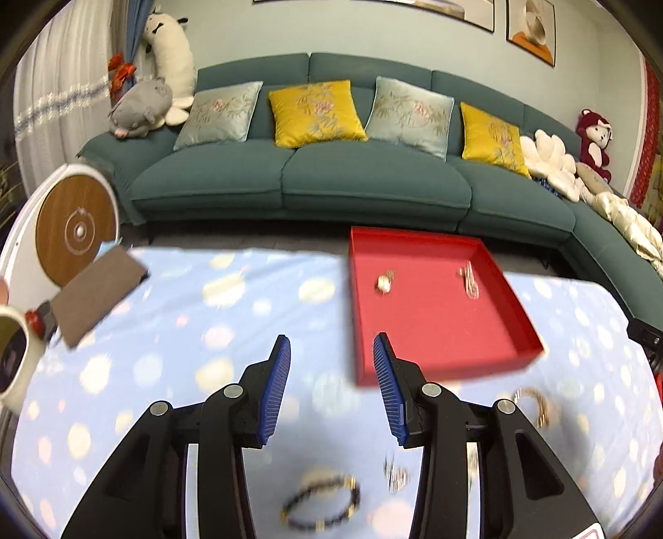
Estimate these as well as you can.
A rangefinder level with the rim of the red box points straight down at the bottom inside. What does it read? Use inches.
2 in
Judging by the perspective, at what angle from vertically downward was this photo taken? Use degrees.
49 degrees
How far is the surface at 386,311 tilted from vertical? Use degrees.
90 degrees
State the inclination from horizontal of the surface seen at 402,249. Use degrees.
83 degrees
